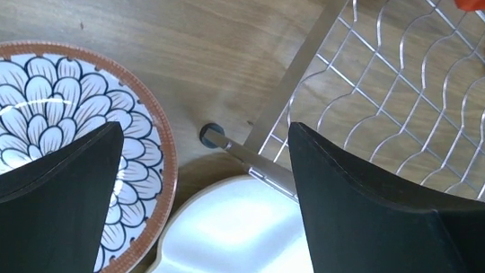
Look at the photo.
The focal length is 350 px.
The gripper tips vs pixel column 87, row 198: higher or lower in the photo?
In the photo, the gripper tips appear higher than pixel column 87, row 198.
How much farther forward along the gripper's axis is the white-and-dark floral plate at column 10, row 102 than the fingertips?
8.1 centimeters or so.
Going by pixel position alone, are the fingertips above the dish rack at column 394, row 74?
No.
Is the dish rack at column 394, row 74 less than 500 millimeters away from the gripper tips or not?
Yes
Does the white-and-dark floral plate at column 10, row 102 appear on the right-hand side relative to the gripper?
No
